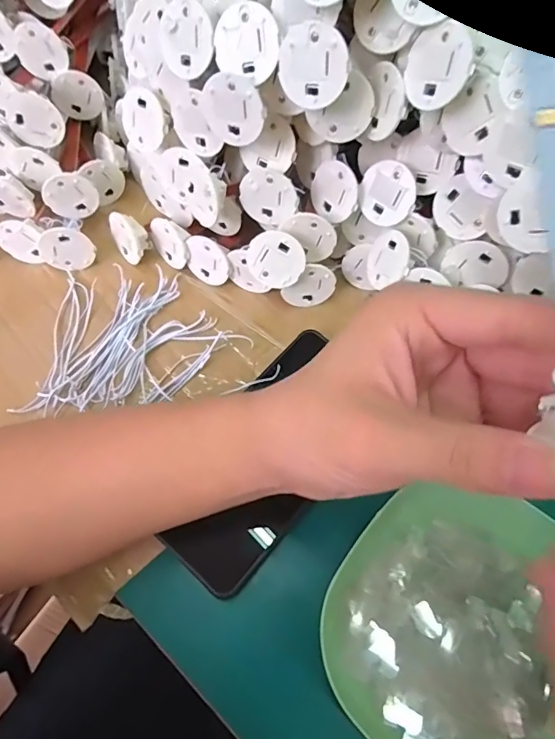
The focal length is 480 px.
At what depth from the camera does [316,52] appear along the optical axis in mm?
246

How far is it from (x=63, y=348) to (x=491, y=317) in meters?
0.287

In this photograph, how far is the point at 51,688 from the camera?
0.410 meters

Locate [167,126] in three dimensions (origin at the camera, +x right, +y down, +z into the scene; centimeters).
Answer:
(-7.2, -15.9, 31.2)

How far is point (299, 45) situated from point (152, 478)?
0.752ft

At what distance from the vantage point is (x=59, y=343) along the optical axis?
0.339m

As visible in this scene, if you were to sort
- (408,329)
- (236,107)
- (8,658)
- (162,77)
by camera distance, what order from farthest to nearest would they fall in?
(8,658) → (162,77) → (236,107) → (408,329)

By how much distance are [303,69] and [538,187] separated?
0.446 ft

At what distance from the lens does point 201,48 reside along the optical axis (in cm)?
27.2

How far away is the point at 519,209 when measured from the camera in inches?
9.76

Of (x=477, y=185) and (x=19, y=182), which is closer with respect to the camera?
(x=477, y=185)

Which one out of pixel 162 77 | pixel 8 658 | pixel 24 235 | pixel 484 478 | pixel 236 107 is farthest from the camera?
pixel 8 658

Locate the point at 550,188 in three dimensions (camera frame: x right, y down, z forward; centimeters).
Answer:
(13.6, -9.0, 23.8)

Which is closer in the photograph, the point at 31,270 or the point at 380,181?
the point at 380,181

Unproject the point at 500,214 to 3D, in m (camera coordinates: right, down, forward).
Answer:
(0.119, -0.082, 0.254)

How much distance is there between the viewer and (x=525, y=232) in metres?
0.250

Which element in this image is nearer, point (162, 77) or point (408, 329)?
point (408, 329)

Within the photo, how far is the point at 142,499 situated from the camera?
0.707 ft

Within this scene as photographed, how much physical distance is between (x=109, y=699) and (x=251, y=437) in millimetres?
353

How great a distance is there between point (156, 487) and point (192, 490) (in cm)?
1.8

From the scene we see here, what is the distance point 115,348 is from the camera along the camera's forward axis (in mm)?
334

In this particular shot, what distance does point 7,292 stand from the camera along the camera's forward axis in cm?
36.9

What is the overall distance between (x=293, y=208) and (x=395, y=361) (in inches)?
7.23
